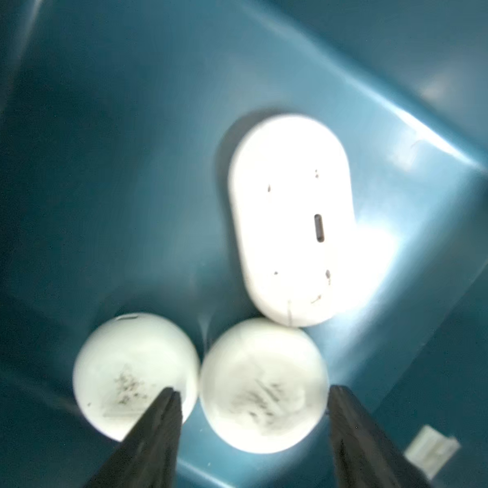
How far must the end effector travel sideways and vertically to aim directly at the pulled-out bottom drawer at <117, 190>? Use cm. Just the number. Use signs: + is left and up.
5.5, 5.6
